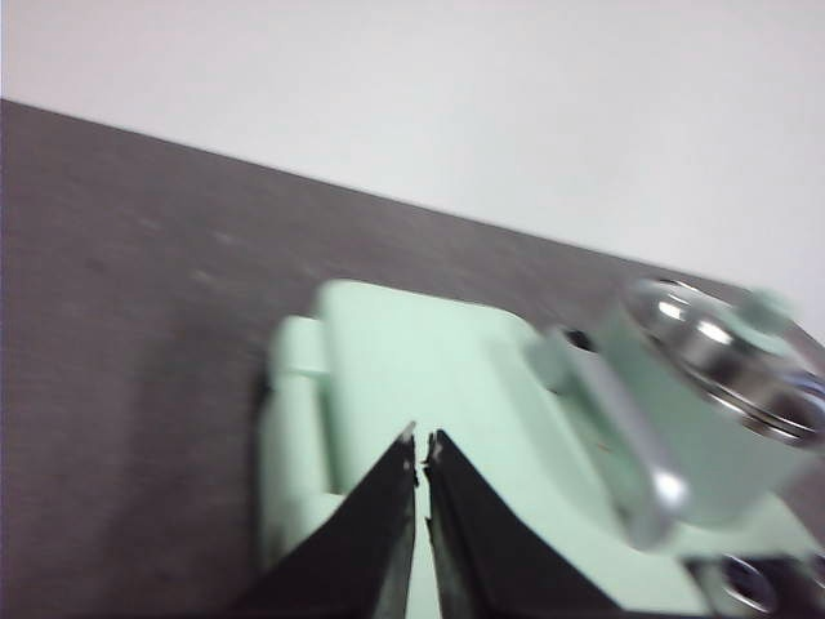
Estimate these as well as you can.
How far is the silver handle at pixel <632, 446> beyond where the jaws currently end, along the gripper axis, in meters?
0.144 meters.

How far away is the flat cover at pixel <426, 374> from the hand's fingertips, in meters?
0.209 meters.

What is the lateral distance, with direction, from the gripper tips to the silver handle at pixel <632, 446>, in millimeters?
103 millimeters to the right.

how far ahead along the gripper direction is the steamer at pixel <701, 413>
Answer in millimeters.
184 millimeters.

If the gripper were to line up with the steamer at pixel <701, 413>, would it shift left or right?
Right.

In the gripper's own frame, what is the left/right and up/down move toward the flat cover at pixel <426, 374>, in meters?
0.001 meters to the right, 0.080 meters down.

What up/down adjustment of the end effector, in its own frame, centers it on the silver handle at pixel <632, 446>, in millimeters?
94 millimeters down.

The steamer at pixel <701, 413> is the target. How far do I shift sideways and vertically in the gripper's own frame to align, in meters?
0.156 meters to the right, 0.099 meters down.

